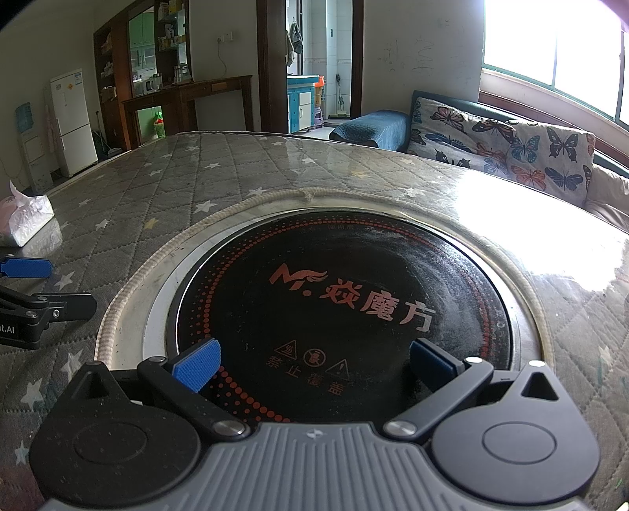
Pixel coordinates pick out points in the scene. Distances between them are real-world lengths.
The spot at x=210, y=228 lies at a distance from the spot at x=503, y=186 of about 40.7 cm.
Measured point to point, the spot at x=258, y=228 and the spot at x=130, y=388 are 19.3 cm apart.
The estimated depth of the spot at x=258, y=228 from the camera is 25.2 cm.
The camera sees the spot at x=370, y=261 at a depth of 21.8 cm.
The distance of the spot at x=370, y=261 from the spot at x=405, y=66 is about 191.7 cm.
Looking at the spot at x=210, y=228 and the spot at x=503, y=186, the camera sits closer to the spot at x=210, y=228.
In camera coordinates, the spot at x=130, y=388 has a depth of 7.5 cm.
